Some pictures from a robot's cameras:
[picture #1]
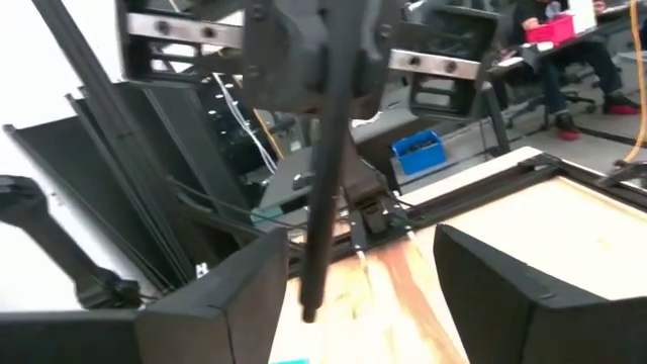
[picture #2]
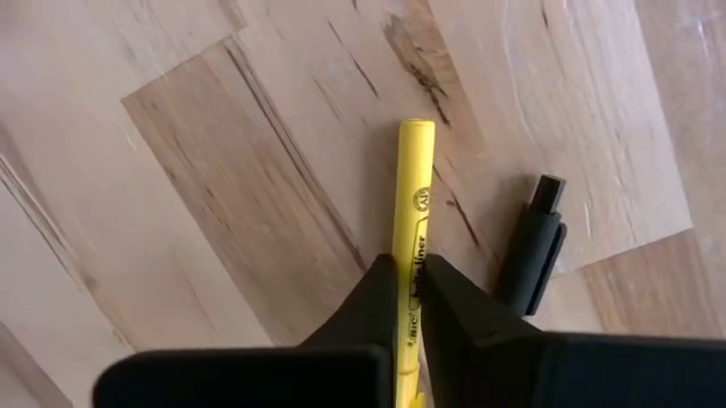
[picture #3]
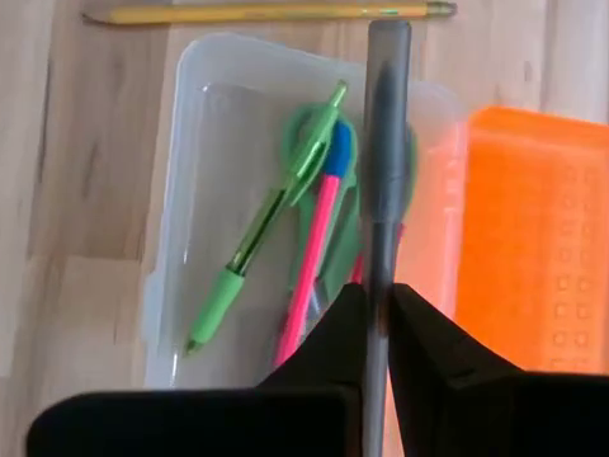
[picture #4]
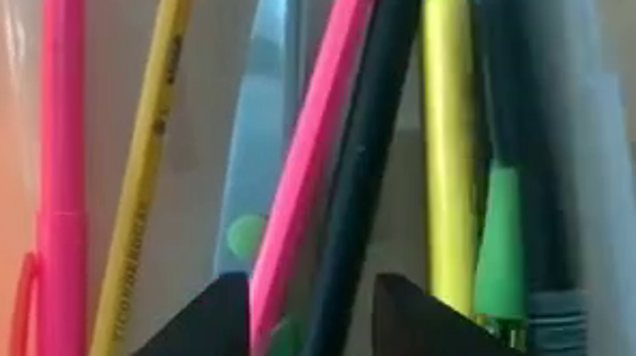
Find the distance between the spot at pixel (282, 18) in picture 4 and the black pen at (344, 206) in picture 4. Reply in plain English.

That's roughly 4.4 cm.

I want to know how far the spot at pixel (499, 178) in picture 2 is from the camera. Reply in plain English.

9.8 cm from the camera.

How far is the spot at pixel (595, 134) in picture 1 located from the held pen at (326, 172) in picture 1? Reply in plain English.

My estimate is 329.4 cm.

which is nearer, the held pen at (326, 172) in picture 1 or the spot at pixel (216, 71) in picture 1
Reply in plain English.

The held pen at (326, 172) in picture 1 is in front.

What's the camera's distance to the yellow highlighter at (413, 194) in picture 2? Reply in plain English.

About 9.3 cm from the camera.

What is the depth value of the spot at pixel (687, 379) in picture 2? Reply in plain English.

I'd estimate 3.5 cm.

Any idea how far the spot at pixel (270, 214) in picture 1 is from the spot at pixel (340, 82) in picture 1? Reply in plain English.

About 98.8 cm, straight-line.

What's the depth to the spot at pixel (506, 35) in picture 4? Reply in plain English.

Roughly 13.8 cm.

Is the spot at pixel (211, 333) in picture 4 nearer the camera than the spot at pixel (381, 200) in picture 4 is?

Yes

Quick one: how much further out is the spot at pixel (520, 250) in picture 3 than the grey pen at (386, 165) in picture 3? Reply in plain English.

I'd say 14.8 cm.

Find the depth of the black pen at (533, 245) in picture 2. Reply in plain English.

That's 9.7 cm.

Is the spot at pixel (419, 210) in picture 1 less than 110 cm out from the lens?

Yes

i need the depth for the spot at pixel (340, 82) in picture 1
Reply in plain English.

That's 9.4 cm.

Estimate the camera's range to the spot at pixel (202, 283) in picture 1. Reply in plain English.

About 6.6 cm.

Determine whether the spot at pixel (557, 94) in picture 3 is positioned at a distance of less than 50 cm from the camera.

Yes

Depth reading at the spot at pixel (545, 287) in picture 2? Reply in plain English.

The depth is 10.1 cm.

